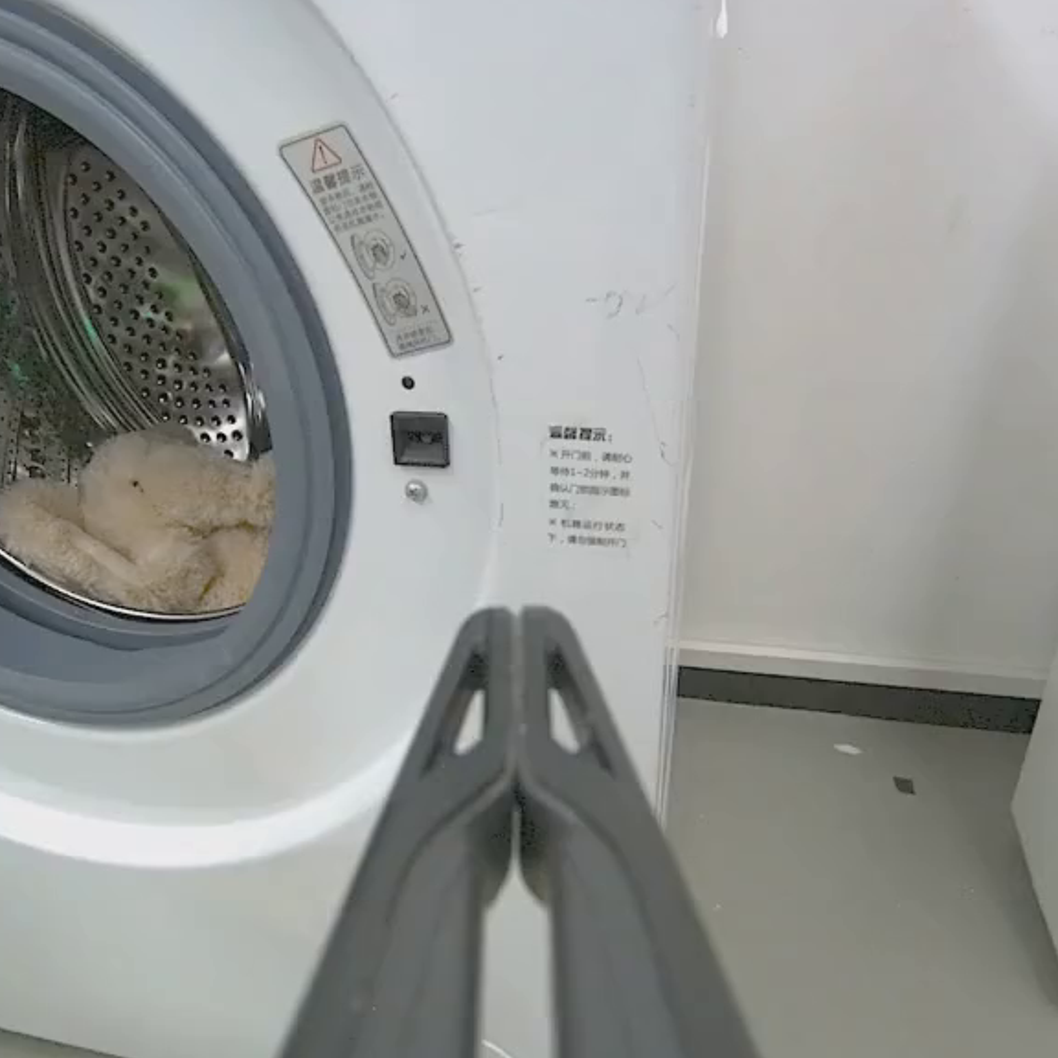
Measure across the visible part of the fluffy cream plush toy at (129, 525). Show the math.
Real span ≈ 11.8 cm
Edge pixels: (115, 603), (146, 433)
Span in pixels = √((146 - 115)² + (603 - 433)²) = 173 px
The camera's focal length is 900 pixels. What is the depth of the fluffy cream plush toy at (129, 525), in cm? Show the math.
Distance = focal length × real span / span in pixels = 900 × 11.8 / 173 = 61.4 cm
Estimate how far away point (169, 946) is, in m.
0.54
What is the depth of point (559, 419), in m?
0.32
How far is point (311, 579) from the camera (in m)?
0.40
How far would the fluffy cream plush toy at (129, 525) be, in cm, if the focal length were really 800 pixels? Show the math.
Distance = focal length × real span / span in pixels = 800 × 11.8 / 173 = 54.6 cm
